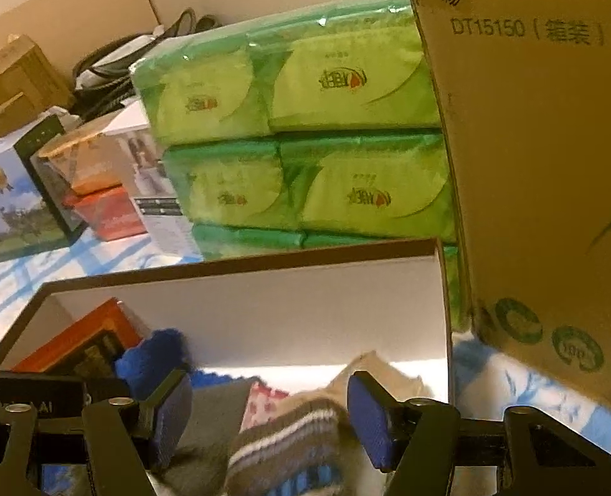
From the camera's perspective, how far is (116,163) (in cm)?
50.6

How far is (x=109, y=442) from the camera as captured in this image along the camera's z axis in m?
0.073

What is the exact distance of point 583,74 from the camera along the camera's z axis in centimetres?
15.9

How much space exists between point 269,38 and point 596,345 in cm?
28.8

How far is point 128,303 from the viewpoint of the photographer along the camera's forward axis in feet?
1.186

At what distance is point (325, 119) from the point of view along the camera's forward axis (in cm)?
31.2

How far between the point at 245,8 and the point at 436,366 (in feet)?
3.794

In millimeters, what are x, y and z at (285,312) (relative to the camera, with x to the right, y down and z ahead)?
(-14, 46, 332)

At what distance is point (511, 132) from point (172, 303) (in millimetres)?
268

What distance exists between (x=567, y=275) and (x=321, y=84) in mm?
194

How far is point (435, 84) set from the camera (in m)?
0.238

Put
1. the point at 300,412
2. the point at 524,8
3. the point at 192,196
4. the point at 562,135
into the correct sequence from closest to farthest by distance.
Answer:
the point at 524,8 → the point at 562,135 → the point at 300,412 → the point at 192,196

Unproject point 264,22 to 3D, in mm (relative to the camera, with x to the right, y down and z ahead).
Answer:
(-27, -165, 312)

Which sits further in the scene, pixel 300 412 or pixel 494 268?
pixel 494 268

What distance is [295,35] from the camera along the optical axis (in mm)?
287

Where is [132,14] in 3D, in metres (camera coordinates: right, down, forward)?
(-0.616, -0.873, 1.480)

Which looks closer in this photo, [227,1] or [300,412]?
[300,412]

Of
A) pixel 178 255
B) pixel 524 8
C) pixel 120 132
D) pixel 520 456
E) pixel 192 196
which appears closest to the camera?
pixel 520 456

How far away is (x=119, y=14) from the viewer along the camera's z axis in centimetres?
144.8

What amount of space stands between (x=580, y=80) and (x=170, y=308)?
0.317m

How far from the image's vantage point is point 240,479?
249 millimetres

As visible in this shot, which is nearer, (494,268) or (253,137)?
(494,268)

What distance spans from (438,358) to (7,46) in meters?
1.490
